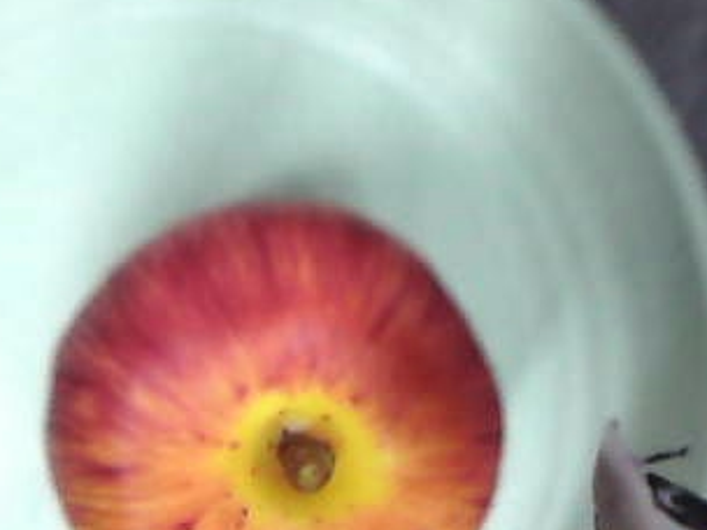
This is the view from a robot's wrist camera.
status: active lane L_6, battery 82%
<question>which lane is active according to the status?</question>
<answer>lane L_6</answer>
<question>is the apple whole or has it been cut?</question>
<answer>the part of the apple in view looks whole and uncut.</answer>
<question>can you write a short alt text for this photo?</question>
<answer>a red and yellow apple sits in a pale, rounded dish, seen from above.</answer>
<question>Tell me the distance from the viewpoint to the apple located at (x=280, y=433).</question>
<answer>5.7 inches from the camera.</answer>
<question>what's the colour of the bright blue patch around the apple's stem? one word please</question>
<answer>yellow</answer>
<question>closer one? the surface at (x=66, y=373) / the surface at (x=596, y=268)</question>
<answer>The nearer one is the surface at (x=66, y=373).</answer>
